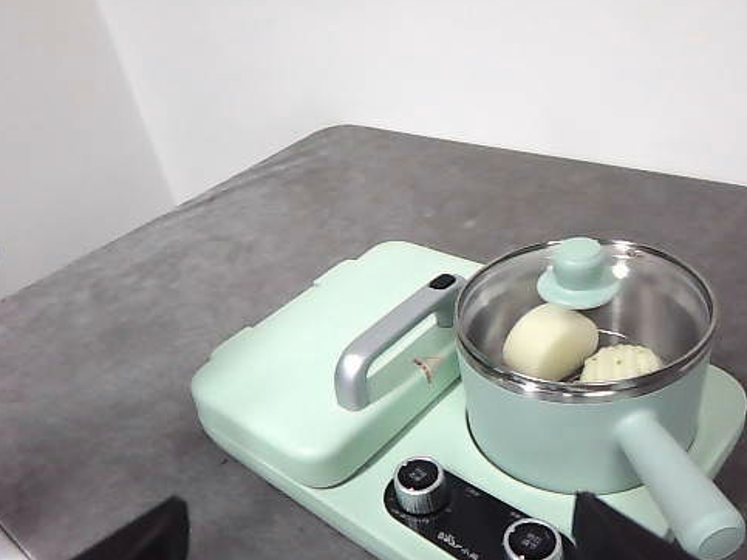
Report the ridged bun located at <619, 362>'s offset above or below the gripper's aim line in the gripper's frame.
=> 0.091 metres down.
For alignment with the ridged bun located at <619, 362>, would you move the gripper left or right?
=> Right.
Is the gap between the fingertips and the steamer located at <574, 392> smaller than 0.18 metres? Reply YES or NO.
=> NO.
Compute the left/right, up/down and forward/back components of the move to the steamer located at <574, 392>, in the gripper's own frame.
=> 0.109 metres right / 0.089 metres down / 0.247 metres forward.
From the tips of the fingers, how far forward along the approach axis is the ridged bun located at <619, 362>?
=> 0.294 metres.
